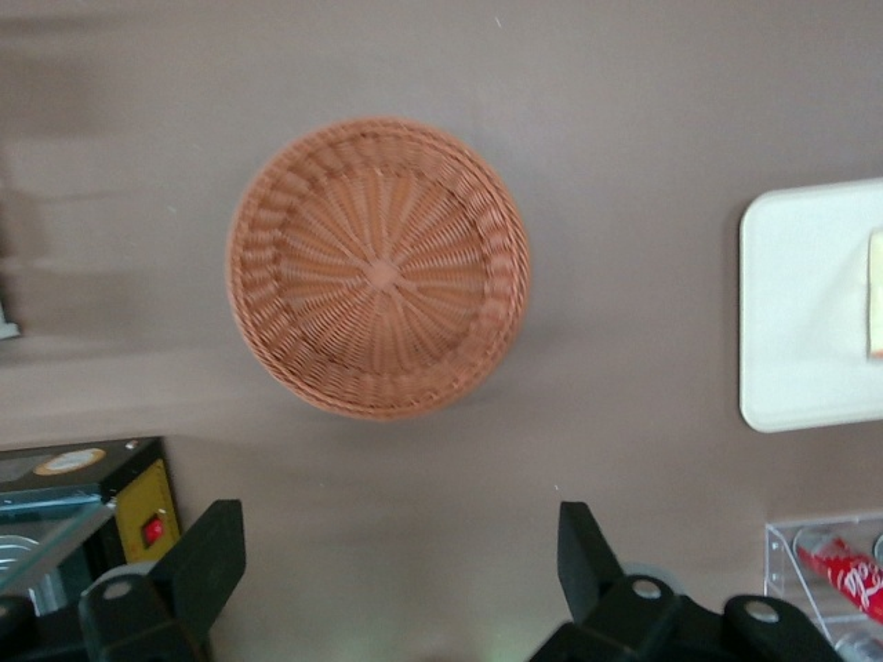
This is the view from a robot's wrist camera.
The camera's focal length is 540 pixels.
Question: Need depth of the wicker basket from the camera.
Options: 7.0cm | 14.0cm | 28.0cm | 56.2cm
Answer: 56.2cm

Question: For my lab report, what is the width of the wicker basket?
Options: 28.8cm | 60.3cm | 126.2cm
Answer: 28.8cm

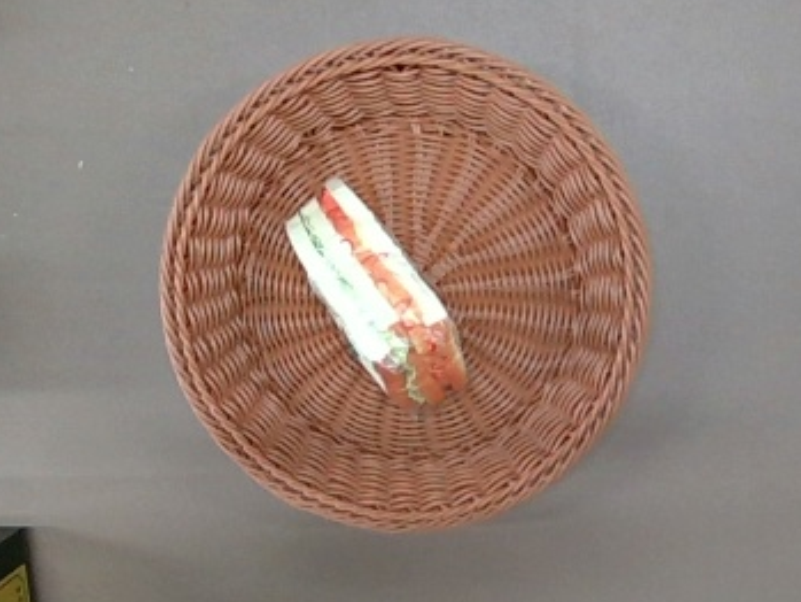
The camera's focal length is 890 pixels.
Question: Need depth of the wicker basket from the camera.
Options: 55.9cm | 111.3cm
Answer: 55.9cm

